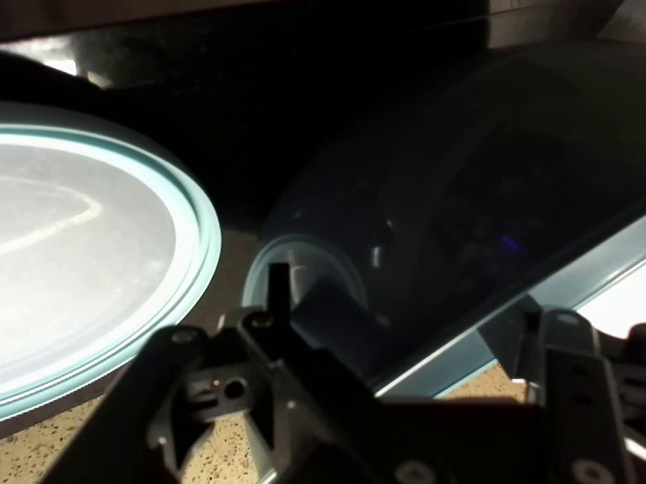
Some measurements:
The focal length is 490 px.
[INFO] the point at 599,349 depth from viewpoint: 11.9 centimeters.
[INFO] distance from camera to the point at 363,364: 13.7 centimeters.
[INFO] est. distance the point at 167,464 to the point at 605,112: 15.0 centimeters.
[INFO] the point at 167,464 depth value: 8.5 centimeters.
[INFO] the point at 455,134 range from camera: 16.8 centimeters.
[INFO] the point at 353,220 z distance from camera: 17.2 centimeters.
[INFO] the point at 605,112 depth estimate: 15.1 centimeters.
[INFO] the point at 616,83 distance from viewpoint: 16.1 centimeters.
